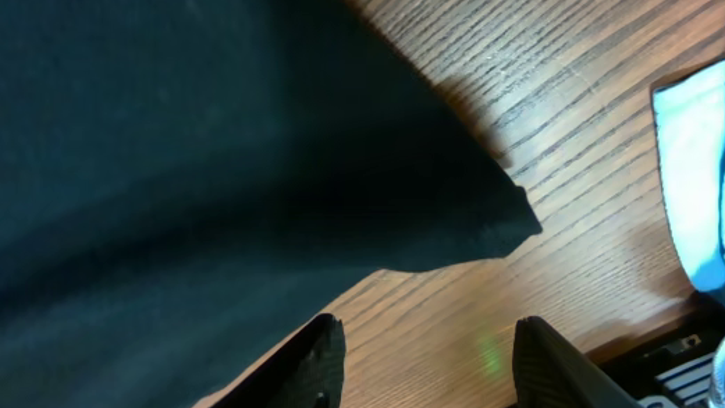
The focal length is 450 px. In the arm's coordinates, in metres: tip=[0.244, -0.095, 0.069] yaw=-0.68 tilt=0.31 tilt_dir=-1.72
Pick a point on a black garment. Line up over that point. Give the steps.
Black garment: pixel (234, 162)
Going straight down, the gripper lands at: (394, 142)
Error right in the picture ≈ -0.051 m
Error up in the picture ≈ -0.002 m
Picture right, in the arm's axes = (cos(yaw), sin(yaw)) = (cos(-0.68), sin(-0.68)) = (0.778, -0.629)
Picture up, in the arm's axes = (-sin(yaw), cos(yaw)) = (0.629, 0.778)
Move = error right · picture right + error up · picture up = -0.051 · (0.778, -0.629) + (-0.002) · (0.629, 0.778) = (-0.041, 0.031) m
Target = tip + move = (0.244, -0.095) + (-0.041, 0.031) = (0.203, -0.064) m
Length of the move = √((-0.041)² + 0.031²) = 0.051 m
Already lined up (within 0.02 m)? 0.051 ≥ 0.02, so no
